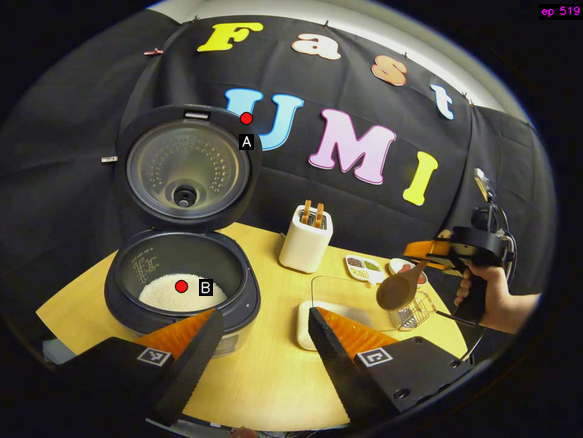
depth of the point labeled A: 69 cm
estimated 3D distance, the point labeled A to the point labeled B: 73 cm
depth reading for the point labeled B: 32 cm
